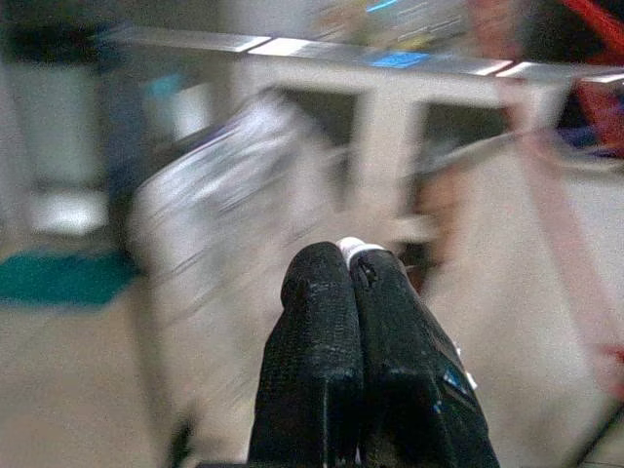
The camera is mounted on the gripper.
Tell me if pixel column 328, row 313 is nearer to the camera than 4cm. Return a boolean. false
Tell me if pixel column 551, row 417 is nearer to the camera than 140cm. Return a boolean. true
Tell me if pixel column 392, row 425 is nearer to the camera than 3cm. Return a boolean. false
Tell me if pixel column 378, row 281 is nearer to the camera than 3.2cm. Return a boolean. false
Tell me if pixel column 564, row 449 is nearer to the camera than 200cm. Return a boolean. true
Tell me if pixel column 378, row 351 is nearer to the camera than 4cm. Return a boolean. false
